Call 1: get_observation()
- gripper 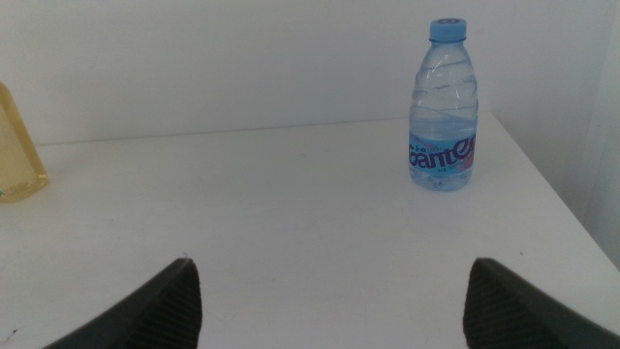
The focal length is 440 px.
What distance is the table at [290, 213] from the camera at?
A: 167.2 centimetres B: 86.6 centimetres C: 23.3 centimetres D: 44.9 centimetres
D
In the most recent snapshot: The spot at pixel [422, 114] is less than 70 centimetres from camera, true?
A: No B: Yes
B
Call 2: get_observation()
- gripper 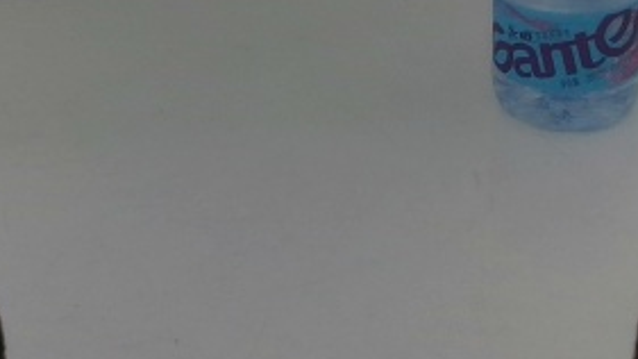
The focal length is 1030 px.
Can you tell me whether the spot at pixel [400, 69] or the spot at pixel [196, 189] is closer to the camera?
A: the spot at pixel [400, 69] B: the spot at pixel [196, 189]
B
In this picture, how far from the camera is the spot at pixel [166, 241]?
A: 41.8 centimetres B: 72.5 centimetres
A
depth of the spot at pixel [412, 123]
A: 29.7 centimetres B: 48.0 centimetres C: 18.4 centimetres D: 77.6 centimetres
B
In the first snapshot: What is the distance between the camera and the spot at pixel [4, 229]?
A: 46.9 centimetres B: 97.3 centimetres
A
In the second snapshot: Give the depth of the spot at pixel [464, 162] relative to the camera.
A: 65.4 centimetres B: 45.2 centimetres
B
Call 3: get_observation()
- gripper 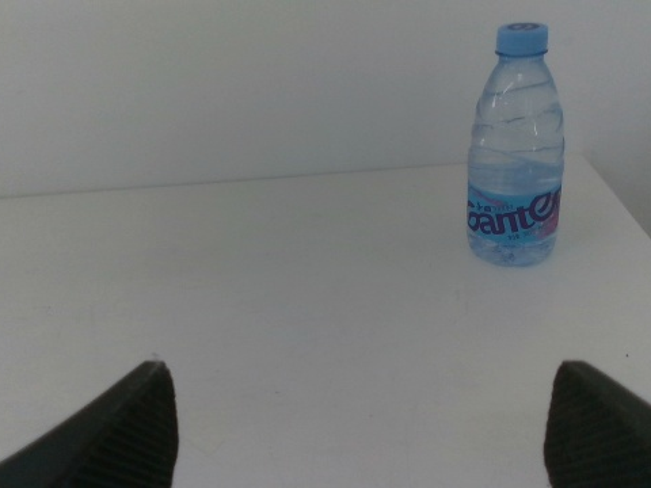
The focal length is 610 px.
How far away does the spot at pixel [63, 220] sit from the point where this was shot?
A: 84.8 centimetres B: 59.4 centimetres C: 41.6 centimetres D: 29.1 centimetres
B
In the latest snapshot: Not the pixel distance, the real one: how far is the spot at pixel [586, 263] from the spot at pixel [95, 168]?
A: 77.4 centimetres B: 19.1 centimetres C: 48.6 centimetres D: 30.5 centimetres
C
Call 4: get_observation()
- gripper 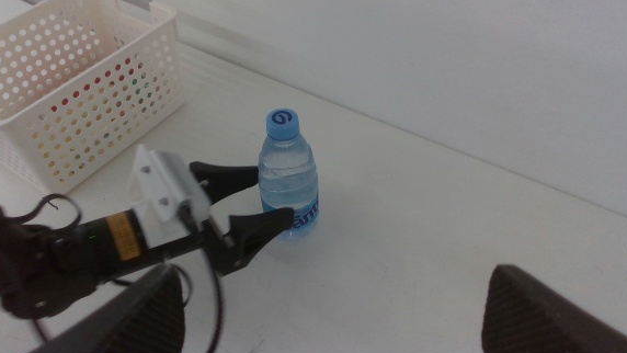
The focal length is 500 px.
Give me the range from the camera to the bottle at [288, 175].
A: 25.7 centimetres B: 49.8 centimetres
B
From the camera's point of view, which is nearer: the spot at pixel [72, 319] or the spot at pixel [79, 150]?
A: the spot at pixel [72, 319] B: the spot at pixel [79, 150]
A
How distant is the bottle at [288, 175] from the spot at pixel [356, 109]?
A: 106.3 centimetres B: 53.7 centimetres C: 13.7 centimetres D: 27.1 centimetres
D
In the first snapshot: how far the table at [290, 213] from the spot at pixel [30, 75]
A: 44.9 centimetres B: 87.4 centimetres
A
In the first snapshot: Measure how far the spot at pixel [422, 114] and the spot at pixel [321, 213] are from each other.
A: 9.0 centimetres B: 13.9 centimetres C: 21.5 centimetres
B
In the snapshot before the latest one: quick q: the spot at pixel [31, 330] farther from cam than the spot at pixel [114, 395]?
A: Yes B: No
A
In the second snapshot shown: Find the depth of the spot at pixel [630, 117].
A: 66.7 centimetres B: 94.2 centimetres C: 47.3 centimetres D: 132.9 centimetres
C
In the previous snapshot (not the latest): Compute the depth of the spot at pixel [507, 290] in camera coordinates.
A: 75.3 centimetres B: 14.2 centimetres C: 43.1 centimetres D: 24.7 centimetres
C
